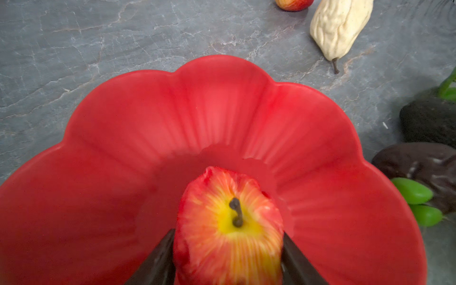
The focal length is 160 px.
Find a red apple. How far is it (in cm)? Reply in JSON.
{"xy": [227, 249], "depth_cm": 7.1}
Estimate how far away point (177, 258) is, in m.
0.07
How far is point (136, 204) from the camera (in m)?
0.14
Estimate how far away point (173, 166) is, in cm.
15.2
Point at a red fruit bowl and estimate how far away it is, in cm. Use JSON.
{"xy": [89, 202], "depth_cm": 11.5}
